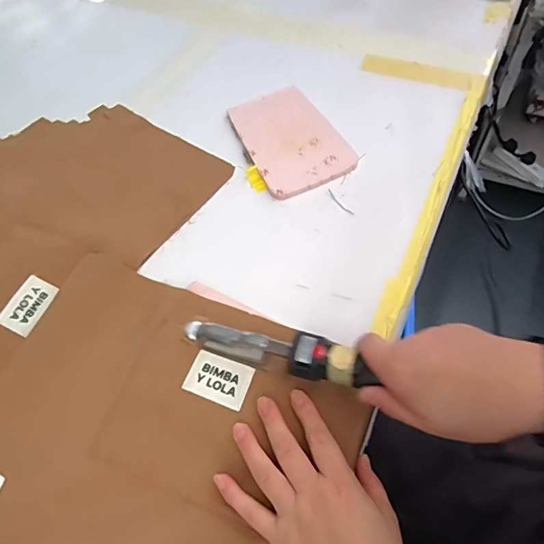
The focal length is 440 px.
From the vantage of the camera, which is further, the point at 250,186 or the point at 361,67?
the point at 361,67

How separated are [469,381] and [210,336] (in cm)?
22.9

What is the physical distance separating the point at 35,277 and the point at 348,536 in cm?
39.8

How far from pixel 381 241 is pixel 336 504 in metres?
0.268

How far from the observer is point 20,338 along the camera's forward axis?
454 millimetres

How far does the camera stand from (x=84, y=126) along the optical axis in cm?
63.3

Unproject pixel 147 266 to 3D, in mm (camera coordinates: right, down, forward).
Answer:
(-138, -6, 488)

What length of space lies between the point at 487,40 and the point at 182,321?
0.602m

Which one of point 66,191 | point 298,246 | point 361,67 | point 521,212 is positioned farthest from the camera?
point 521,212

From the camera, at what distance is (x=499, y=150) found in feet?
4.199

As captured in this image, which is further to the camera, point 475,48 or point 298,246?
point 475,48

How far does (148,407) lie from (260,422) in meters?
0.107

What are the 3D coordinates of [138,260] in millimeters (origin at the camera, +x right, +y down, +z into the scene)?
(-149, -13, 491)

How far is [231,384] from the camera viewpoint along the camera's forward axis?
40.8 cm

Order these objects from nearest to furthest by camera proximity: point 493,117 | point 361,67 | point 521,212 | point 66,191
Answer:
point 66,191, point 361,67, point 493,117, point 521,212

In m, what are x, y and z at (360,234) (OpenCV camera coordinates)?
(0.099, -0.042, 0.489)

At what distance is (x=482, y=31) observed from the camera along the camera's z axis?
666mm

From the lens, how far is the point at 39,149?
2.013 ft

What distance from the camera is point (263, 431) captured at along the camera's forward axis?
0.380m

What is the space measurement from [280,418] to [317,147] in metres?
0.339

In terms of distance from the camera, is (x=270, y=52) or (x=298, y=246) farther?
(x=270, y=52)

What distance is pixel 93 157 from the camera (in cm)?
58.2

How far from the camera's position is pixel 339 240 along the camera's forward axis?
488 mm
